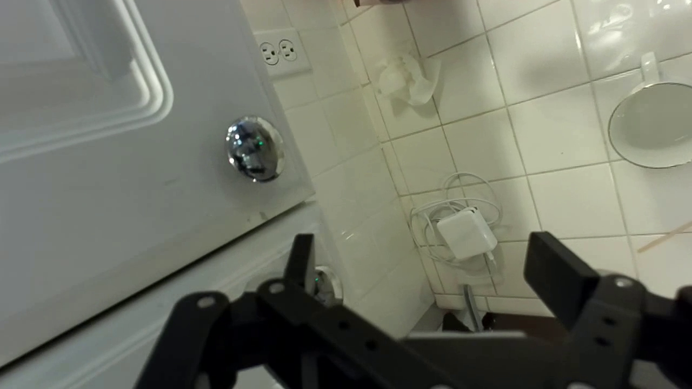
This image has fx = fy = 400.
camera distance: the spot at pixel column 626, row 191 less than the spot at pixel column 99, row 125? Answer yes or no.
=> no
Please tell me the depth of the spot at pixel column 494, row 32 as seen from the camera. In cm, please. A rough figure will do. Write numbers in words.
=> fifty-six centimetres
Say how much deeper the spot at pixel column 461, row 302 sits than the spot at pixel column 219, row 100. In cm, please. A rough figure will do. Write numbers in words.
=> sixty centimetres
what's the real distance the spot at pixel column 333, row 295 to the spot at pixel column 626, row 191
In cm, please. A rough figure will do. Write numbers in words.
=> fifty-one centimetres
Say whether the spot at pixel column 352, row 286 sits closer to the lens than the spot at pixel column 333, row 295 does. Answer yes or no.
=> no
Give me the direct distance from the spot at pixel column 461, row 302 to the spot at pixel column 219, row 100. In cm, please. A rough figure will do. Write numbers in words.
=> seventy-one centimetres
